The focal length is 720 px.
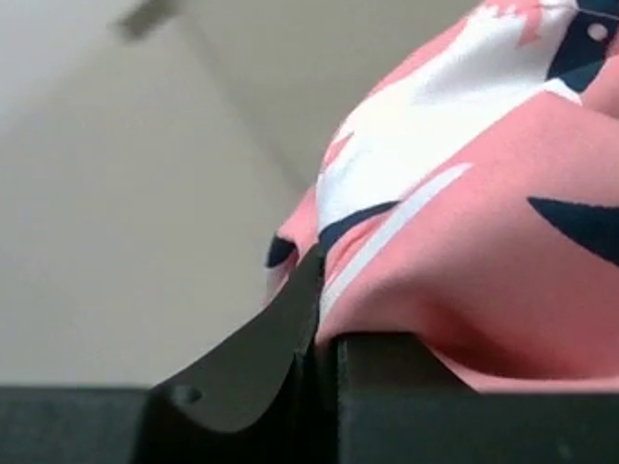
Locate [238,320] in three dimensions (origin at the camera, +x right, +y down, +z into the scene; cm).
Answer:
(-9.6, 12.0, 101.8)

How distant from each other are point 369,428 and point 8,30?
83.9cm

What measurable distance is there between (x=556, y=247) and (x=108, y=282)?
0.84 meters

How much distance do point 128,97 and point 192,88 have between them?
0.288 feet

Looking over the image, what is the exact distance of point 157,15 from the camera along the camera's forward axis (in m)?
0.89

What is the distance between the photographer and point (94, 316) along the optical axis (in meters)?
0.89

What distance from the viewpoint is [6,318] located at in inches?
32.27

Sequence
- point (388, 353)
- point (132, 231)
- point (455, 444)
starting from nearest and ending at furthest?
1. point (455, 444)
2. point (388, 353)
3. point (132, 231)

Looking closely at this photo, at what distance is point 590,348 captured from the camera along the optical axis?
10.1cm

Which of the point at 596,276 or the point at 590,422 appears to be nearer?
the point at 590,422

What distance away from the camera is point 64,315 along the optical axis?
862mm

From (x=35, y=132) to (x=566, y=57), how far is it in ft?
2.54

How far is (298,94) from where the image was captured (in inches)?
35.34

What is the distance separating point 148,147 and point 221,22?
0.18 meters

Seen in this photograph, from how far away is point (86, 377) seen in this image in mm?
891

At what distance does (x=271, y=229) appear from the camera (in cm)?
103.3

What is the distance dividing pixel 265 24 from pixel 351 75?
12.6 cm

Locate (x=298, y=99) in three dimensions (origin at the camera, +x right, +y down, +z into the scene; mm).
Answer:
(-13, -170, 909)

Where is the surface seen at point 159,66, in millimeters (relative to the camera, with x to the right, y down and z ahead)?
(-186, -208, 898)

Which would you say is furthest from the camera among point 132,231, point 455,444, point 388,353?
point 132,231

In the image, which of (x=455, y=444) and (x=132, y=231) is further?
(x=132, y=231)

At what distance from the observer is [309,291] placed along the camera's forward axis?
0.372ft

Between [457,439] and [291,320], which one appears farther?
[291,320]
